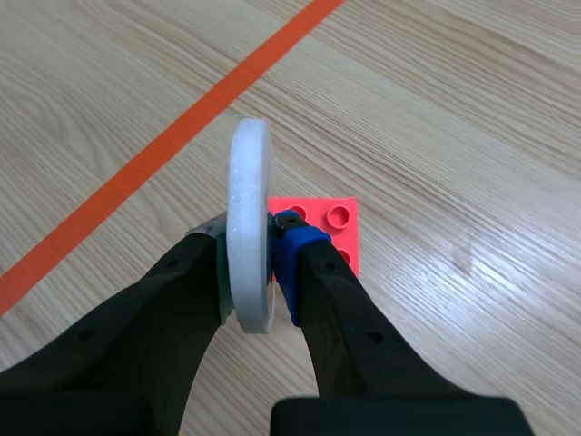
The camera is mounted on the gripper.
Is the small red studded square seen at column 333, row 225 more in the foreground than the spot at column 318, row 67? Yep.
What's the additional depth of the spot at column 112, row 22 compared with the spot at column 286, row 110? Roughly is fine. About 2 inches.
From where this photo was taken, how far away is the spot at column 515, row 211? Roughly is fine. About 8 inches.
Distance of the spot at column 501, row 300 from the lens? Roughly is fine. About 7 inches.
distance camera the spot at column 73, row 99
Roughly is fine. About 10 inches.
